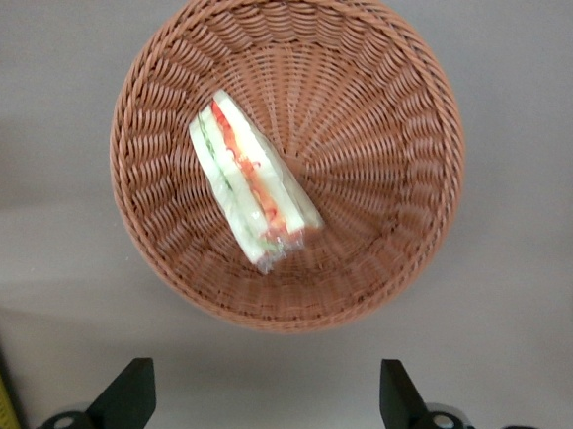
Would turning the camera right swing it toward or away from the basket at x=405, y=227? toward
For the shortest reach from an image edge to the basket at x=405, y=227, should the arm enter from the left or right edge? right
